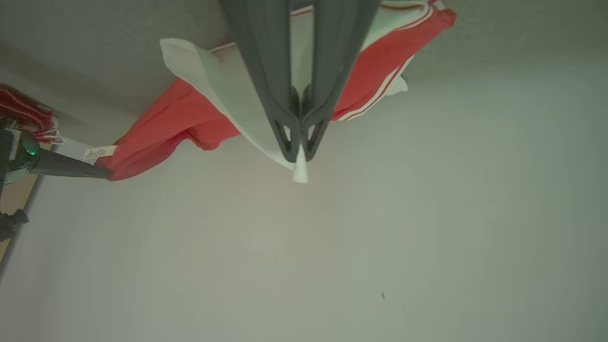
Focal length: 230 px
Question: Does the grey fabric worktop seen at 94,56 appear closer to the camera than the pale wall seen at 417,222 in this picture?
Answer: yes

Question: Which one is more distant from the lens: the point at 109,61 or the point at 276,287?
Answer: the point at 276,287

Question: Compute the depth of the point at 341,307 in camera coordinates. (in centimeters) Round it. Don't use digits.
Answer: thirty-four centimetres

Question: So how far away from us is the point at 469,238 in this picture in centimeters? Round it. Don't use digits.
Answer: thirty centimetres

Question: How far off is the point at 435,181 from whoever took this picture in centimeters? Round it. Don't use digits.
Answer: thirty-four centimetres

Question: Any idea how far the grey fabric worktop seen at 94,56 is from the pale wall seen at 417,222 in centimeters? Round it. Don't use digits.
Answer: forty-seven centimetres

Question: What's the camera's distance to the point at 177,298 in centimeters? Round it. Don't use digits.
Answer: forty-six centimetres

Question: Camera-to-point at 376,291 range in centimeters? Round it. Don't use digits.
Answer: thirty-three centimetres

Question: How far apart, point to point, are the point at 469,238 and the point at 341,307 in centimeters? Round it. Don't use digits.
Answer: twenty-one centimetres

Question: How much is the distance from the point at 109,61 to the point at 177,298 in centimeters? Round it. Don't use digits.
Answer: forty-five centimetres

